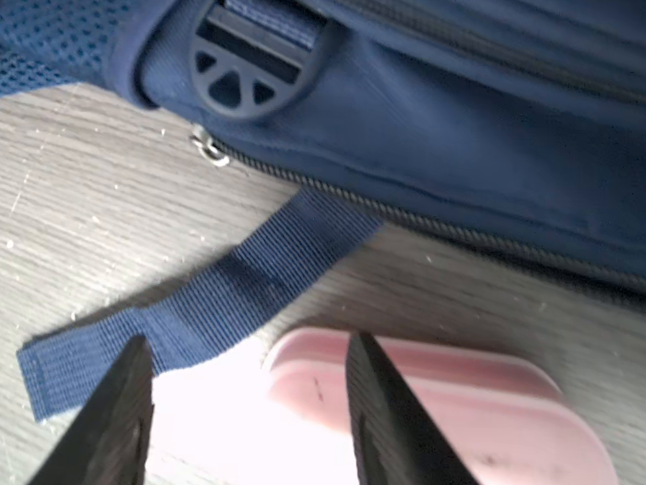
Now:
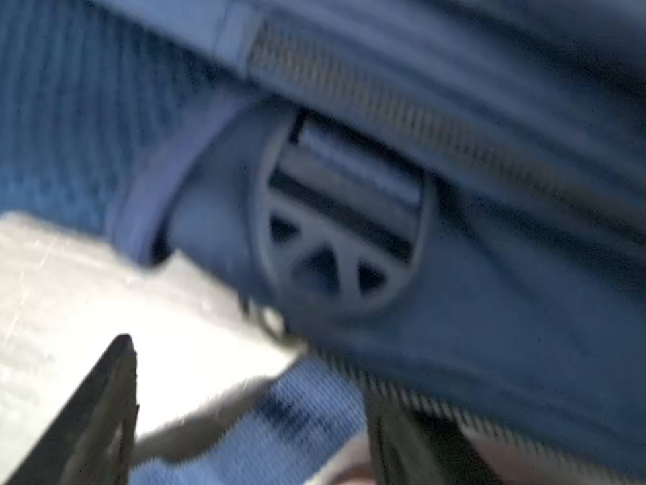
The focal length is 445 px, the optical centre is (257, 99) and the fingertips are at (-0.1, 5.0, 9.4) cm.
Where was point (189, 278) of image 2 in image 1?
[168, 159]
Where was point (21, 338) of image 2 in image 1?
[23, 213]
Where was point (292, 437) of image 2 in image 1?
[247, 288]
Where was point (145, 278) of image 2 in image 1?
[129, 159]
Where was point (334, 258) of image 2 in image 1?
[238, 80]
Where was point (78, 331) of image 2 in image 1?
[71, 206]
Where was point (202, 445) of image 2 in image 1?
[168, 293]
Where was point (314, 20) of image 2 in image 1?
out of view
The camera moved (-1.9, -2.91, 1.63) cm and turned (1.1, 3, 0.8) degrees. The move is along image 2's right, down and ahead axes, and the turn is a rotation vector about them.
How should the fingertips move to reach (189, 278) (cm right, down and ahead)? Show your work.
Same point in image 1: (168, 159)
Lens distortion: small
With the camera's turn undone = (168, 159) rotated by (-1.1, -3, -0.8) degrees = (144, 170)
Shift in y = 170 - 278 = -108 px
Pixels from centre = 170 - 99 = 71 px
Depth = (focal length * move down - pixels from centre * move ahead) / shift = (445 * (-2.91) - 71 * 1.63) / (-108) = (-1294.95 - 115.73) / (-108) = -1410.68 / (-108) = 13.1 cm
Right of the camera: about -2.0 cm
Down from the camera: about 4.9 cm
From the fingertips = (right, down, depth) - fingertips = (-2.0, 4.9, 13.1) - (-0.1, 5.0, 9.4) = (-1.9, -0.1, 3.7) cm
Would the fingertips close on that exact spot? no
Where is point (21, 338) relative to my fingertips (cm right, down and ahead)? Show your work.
Same point in image 1: (23, 213)
Lens distortion: small
With the camera's turn undone = (23, 213) rotated by (-1.1, -3, -0.8) degrees = (-7, 229)
Shift in y = 229 - 338 = -109 px
Pixels from centre = 229 - 99 = 130 px
Depth = (focal length * move down - pixels from centre * move ahead) / shift = (445 * (-2.91) - 130 * 1.63) / (-109) = (-1294.95 - 211.9) / (-109) = -1506.85 / (-109) = 13.8 cm
Right of the camera: about -7.3 cm
Down from the camera: about 6.9 cm
From the fingertips = (right, down, depth) - fingertips = (-7.3, 6.9, 13.8) - (-0.1, 5.0, 9.4) = (-7.2, 1.9, 4.4) cm
Would the fingertips close on that exact spot? no
